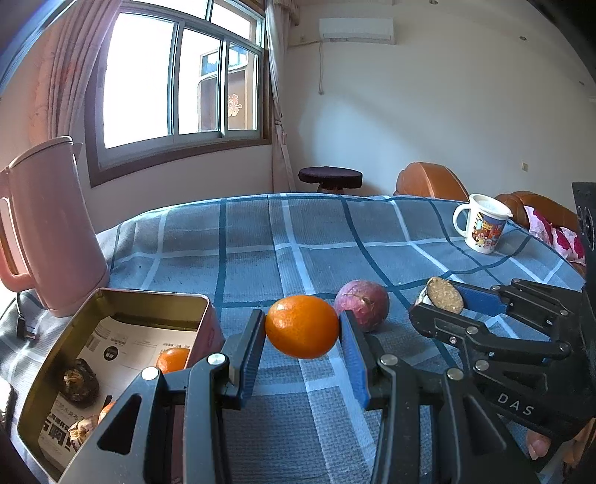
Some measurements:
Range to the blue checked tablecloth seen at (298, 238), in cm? about 34.5 centimetres
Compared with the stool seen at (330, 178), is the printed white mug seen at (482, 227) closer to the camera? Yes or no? yes
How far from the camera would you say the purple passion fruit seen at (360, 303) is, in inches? about 7.2 inches
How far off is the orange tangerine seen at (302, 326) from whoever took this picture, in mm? about 107 millimetres
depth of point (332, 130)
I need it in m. about 2.227 metres
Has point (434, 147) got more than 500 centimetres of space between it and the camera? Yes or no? no
